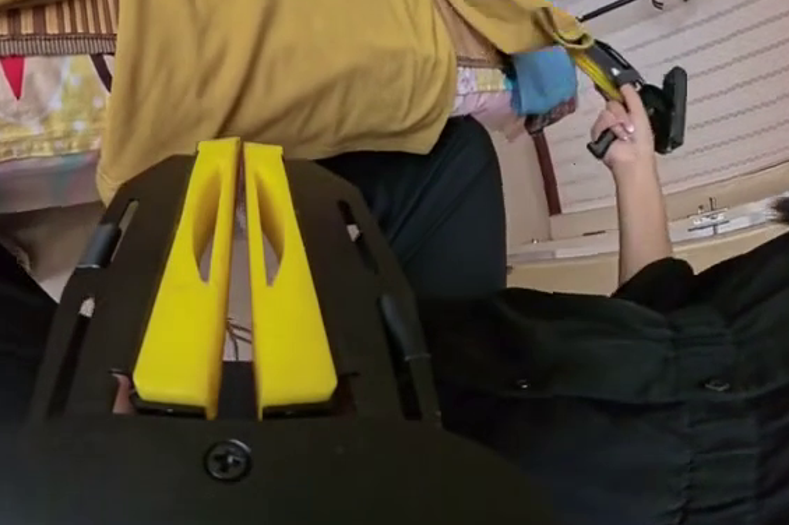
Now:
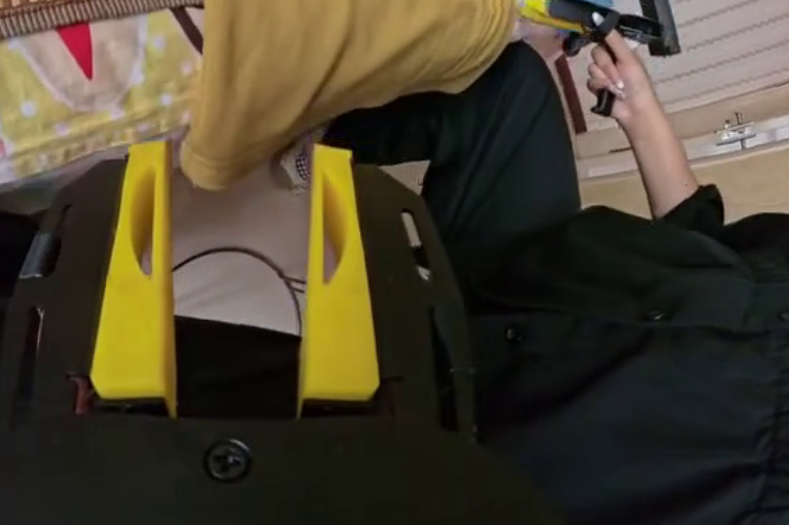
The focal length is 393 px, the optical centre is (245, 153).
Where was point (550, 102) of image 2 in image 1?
[487, 174]
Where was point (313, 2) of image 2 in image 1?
[216, 59]
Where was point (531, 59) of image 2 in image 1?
[474, 132]
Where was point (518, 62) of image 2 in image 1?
[459, 134]
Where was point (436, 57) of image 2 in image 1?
[354, 120]
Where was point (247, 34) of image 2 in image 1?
[150, 80]
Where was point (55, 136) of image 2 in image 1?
out of view
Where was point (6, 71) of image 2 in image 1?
out of view
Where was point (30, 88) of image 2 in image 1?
out of view
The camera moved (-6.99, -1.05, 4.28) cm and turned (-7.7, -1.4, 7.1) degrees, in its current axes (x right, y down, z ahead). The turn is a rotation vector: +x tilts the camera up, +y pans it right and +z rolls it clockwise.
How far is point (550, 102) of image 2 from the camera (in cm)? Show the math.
In image 1: (487, 174)
Lens distortion: too large to triangulate
Depth ≈ 46.2 cm
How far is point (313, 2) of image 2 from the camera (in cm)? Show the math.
In image 1: (216, 59)
Lens distortion: too large to triangulate
Depth ≈ 24.1 cm
